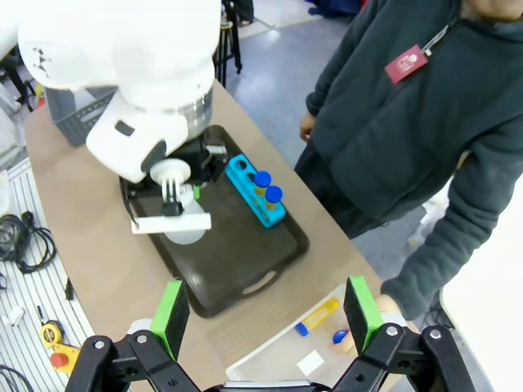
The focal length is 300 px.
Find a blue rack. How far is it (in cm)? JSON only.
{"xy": [240, 171], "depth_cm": 64.6}
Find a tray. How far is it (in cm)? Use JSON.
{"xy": [240, 256], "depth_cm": 63.1}
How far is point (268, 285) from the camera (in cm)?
57.6
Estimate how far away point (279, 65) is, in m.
2.16
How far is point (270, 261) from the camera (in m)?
0.64
